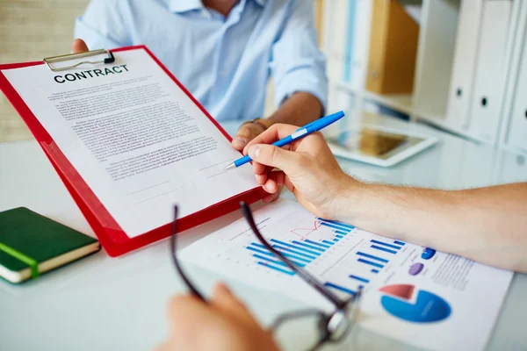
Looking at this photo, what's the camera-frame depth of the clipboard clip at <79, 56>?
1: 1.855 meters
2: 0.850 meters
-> 2
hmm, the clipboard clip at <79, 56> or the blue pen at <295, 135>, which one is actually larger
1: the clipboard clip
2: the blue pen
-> 2
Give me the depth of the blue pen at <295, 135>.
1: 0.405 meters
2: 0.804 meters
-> 2
